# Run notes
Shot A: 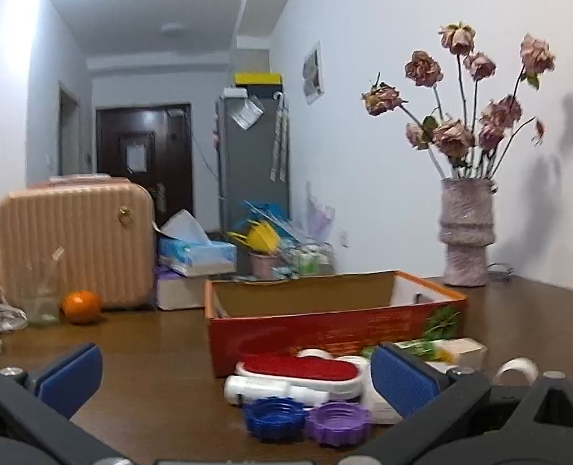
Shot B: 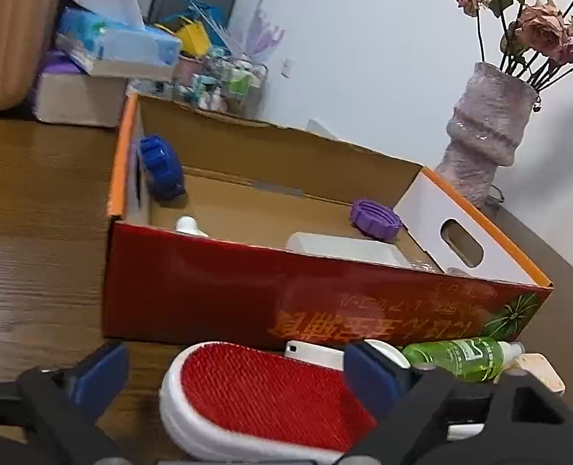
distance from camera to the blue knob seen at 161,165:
30 cm
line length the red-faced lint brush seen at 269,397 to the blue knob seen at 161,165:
20 cm
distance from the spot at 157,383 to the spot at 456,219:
33 cm
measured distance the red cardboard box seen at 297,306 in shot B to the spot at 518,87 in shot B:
58 cm
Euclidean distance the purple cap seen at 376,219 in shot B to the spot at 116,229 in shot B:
29 cm
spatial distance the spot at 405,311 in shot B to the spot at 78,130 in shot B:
37 cm
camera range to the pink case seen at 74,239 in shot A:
68 cm
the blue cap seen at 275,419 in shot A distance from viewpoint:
34 cm
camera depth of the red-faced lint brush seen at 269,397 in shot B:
17 cm
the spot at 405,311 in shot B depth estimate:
24 cm
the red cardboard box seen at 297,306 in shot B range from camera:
21 cm
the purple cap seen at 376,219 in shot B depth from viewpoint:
41 cm
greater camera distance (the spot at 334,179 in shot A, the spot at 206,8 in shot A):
The spot at 206,8 in shot A
